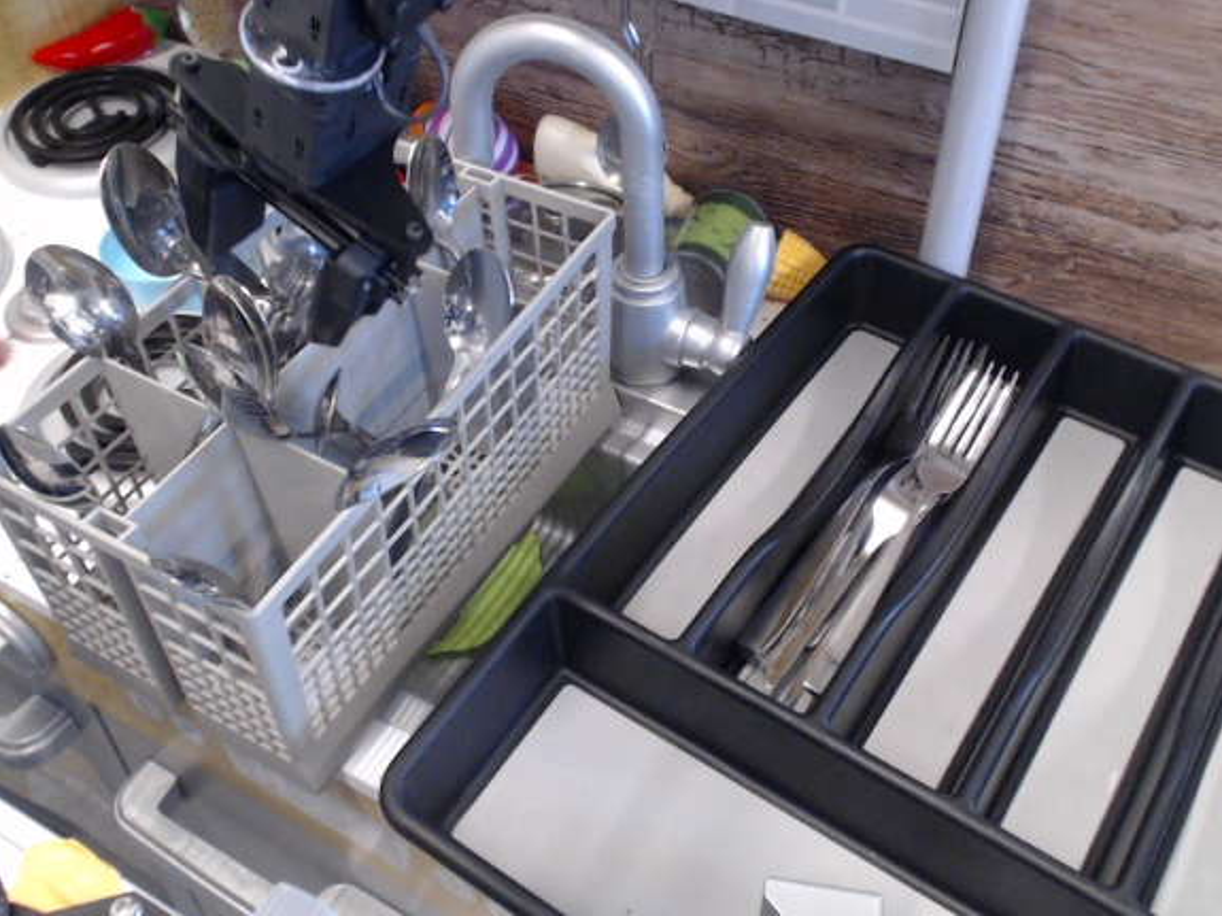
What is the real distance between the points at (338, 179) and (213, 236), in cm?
7.1
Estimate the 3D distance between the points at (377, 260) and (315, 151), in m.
0.040
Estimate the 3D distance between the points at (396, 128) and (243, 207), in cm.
7.0
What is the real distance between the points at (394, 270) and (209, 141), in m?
0.073
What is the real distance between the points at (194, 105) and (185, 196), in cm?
3.1
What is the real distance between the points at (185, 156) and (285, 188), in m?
0.034
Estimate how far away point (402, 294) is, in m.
0.410
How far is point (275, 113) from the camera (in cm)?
38.1
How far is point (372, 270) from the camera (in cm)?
40.8
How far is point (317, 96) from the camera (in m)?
0.366
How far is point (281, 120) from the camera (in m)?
0.381
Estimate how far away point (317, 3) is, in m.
0.343
